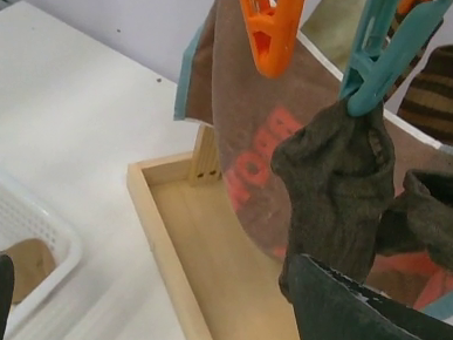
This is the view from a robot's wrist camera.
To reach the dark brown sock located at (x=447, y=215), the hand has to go right.
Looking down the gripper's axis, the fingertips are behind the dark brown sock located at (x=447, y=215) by 3 centimeters.
